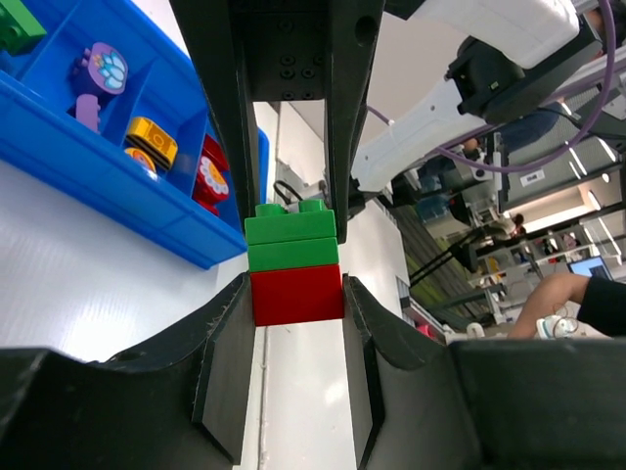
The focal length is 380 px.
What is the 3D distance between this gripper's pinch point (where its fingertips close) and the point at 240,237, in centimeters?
27.4

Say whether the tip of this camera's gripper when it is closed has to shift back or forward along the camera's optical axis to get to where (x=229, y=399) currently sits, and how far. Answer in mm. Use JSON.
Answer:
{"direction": "back", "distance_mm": 51}

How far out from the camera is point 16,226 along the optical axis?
0.305m

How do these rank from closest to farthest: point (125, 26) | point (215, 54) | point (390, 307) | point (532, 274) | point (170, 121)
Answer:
point (215, 54)
point (125, 26)
point (170, 121)
point (390, 307)
point (532, 274)

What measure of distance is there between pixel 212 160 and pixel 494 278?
4.015m

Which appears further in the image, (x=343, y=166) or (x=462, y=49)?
(x=462, y=49)

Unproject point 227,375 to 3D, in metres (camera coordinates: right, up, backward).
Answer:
(-0.022, -0.035, -0.095)

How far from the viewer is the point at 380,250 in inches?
40.35

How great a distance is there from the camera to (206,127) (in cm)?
51.6

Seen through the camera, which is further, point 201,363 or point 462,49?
point 462,49

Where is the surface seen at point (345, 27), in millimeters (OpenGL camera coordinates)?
(10, 71, -131)

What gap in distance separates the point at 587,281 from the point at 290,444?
0.784m

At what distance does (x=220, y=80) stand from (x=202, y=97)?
376mm

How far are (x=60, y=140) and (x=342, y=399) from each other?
51.7 cm

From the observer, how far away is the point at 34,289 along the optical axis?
30.0 centimetres

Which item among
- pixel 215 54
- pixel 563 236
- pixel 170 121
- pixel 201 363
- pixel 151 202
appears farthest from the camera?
pixel 563 236

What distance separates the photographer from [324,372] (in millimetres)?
592

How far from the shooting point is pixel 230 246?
42.0 centimetres

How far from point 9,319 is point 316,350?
0.406 m

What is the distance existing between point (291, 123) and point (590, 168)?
4.862 metres

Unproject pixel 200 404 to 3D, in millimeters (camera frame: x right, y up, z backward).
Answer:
(-23, -33, -74)

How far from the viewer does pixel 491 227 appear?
14.919ft

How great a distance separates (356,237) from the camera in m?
0.904

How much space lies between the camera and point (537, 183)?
442.8 centimetres

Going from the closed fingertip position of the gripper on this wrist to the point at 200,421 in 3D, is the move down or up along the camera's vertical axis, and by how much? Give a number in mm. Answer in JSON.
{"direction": "down", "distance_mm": 17}

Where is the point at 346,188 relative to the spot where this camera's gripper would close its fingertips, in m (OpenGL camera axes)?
(0.019, 0.037, -0.006)

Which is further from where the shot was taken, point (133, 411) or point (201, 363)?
point (201, 363)
